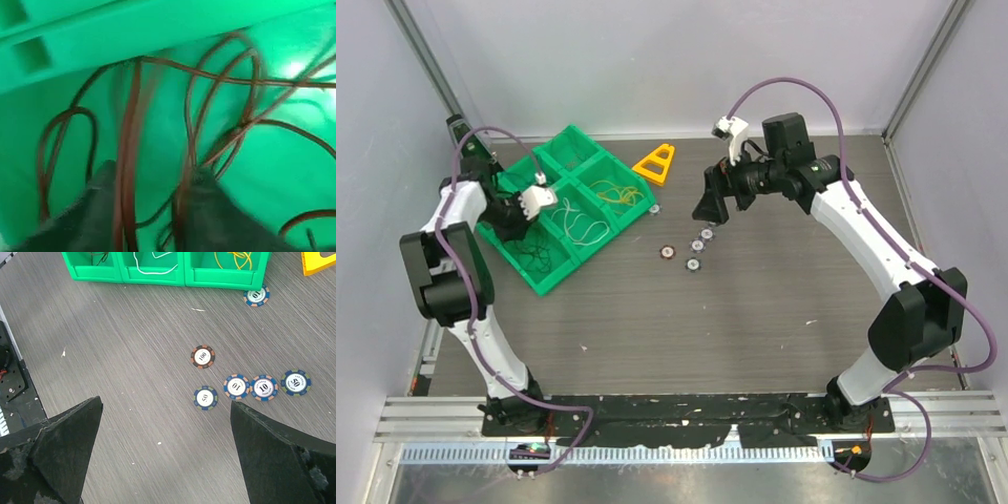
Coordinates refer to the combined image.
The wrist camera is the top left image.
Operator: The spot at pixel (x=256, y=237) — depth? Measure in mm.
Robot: 90 mm.
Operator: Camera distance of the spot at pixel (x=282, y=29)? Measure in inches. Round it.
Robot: 6 in.
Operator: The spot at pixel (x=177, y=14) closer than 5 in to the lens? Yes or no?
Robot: Yes.
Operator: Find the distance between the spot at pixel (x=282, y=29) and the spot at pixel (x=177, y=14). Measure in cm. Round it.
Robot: 8 cm.
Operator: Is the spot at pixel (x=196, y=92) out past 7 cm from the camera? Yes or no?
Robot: Yes.
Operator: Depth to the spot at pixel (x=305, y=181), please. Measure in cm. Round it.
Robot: 19 cm.
